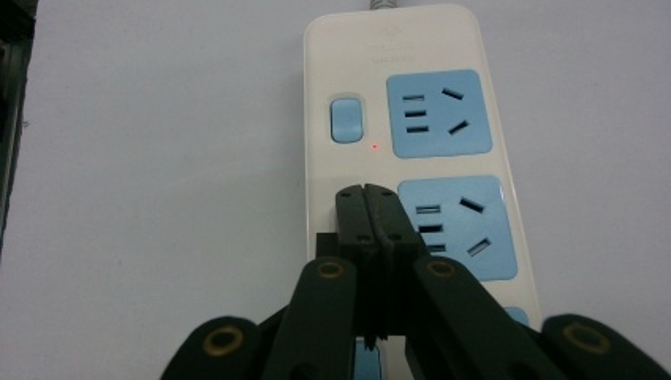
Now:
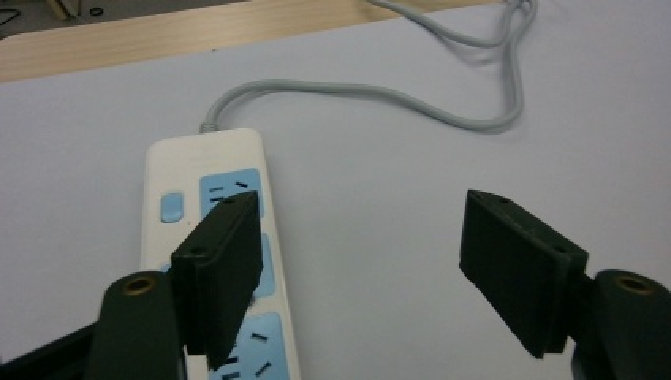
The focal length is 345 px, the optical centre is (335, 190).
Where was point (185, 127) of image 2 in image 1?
[340, 6]
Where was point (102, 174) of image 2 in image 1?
[234, 65]
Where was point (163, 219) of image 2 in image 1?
[335, 136]
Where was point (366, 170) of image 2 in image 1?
[619, 91]
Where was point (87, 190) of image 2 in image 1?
[217, 86]
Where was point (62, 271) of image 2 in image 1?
[193, 190]
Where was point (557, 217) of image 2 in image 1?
out of view
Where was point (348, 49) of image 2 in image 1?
out of view
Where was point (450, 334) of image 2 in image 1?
out of view
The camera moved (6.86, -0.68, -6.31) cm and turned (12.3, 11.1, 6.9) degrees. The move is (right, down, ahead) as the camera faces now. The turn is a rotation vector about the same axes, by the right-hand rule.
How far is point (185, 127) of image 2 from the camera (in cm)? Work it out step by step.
In image 1: (340, 6)
Lens distortion: small
With the camera's turn undone = (340, 6) rotated by (-12.3, -11.1, -6.9) degrees = (258, 94)
Shift in x = 258 - 185 = 73 px
Pixels from centre = 258 - 335 = -77 px
Depth = (focal length * move right - pixels from centre * move ahead) / shift = (345 * 6.86 - (-77) * (-6.31)) / 73 = (2366.7 - 485.87) / 73 = 1880.83 / 73 = 25.8 cm
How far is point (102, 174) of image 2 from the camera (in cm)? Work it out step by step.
In image 1: (234, 65)
Lens distortion: small
With the camera's turn undone = (234, 65) rotated by (-12.3, -11.1, -6.9) degrees = (153, 154)
Shift in x = 153 - 102 = 51 px
Pixels from centre = 153 - 335 = -182 px
Depth = (focal length * move right - pixels from centre * move ahead) / shift = (345 * 6.86 - (-182) * (-6.31)) / 51 = (2366.7 - 1148.42) / 51 = 1218.28 / 51 = 23.9 cm
